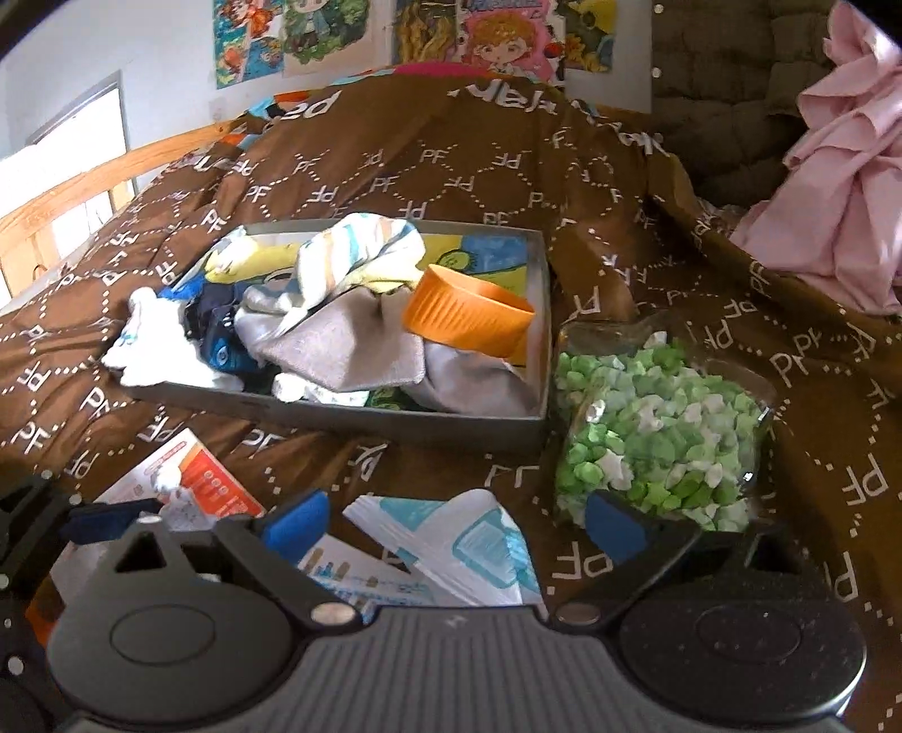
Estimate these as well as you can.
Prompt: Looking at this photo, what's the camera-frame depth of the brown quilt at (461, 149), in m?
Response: 0.485

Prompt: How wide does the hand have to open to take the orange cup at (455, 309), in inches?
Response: 1.9

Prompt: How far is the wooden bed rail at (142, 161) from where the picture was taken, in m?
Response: 0.550

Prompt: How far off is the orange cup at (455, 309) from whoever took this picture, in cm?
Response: 25.8

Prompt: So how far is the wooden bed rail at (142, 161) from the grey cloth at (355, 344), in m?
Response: 0.740

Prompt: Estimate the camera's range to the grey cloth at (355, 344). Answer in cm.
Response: 28.0

